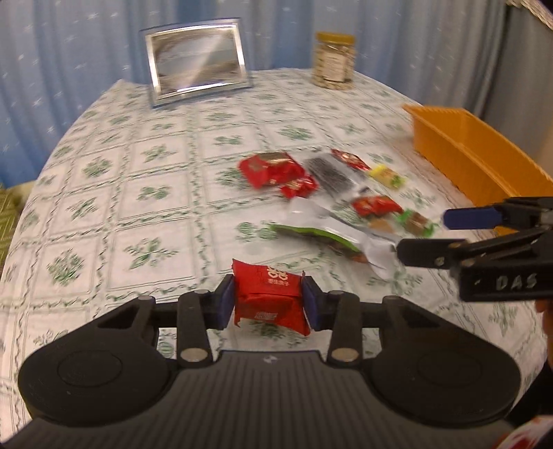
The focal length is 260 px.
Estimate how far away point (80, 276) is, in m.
0.193
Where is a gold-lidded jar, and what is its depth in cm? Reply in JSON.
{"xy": [335, 49], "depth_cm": 48.5}
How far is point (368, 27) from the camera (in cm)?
72.1
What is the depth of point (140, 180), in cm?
29.2
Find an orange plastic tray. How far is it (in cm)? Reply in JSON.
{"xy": [488, 162], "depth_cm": 34.9}
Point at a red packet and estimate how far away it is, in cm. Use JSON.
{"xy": [268, 293], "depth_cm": 13.7}
